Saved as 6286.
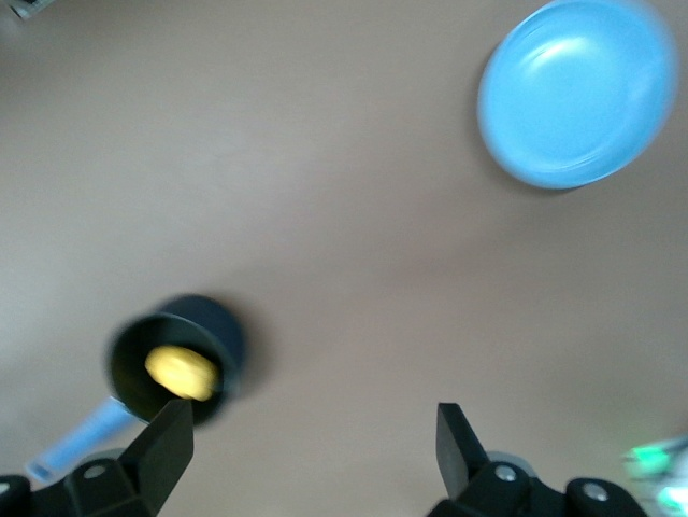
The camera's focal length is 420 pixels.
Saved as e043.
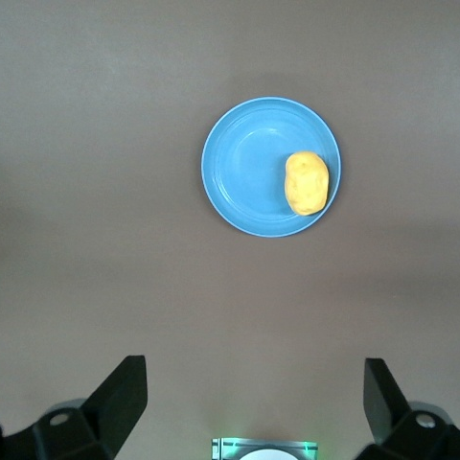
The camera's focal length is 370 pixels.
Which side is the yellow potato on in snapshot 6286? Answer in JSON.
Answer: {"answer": "left"}
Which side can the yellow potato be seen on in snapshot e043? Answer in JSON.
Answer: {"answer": "right"}
